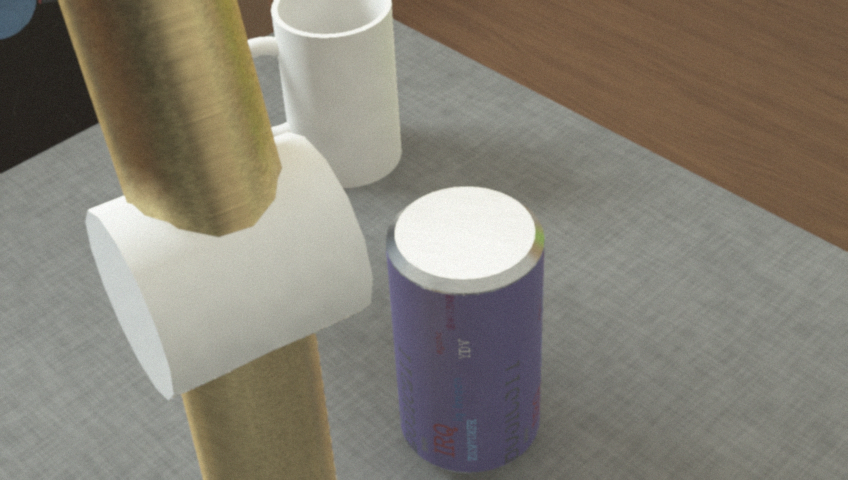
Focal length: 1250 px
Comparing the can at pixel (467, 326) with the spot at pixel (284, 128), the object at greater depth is the spot at pixel (284, 128).
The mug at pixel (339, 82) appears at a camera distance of sixty-nine centimetres.
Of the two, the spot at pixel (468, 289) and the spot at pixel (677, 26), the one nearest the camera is the spot at pixel (468, 289).
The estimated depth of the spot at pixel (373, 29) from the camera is sixty-eight centimetres.
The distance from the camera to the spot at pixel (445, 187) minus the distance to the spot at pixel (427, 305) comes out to twenty-three centimetres.
